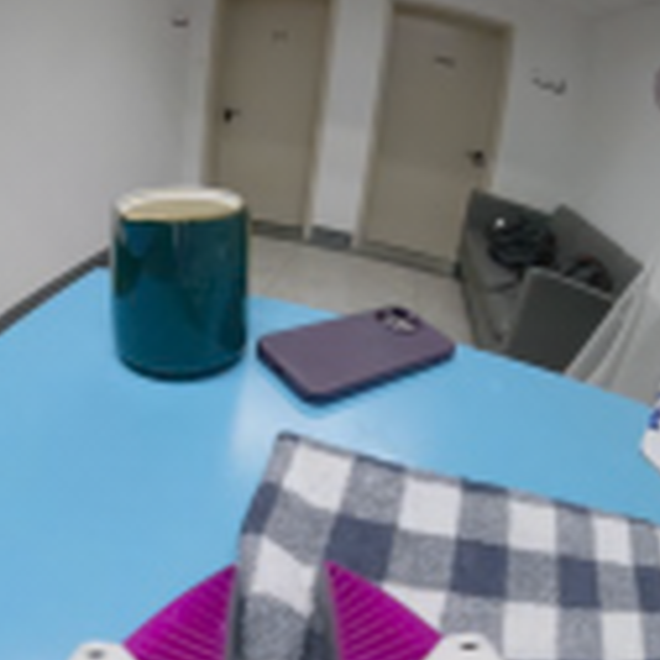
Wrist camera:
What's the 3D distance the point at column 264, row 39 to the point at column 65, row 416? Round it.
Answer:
roughly 377 cm
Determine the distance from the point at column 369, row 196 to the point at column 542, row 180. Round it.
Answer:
roughly 140 cm
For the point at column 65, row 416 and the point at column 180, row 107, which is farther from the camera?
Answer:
the point at column 180, row 107
